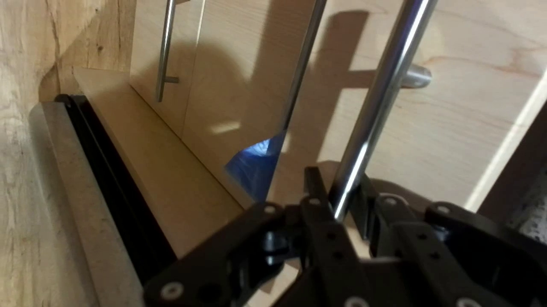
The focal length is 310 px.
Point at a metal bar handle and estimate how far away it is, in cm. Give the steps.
Position in the image: (360, 137)
Edge pixels: (364, 100), (389, 111)
Apparent size = sqrt((389 - 364)^2 + (111 - 100)^2) = 27 px
Physical size: about 1.1 cm
Depth = focal length * physical size / apparent size = 310 * 1.1 / 27 = 12.6 cm
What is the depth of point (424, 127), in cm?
14.4
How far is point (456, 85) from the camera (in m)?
0.134
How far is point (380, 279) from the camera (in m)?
0.088
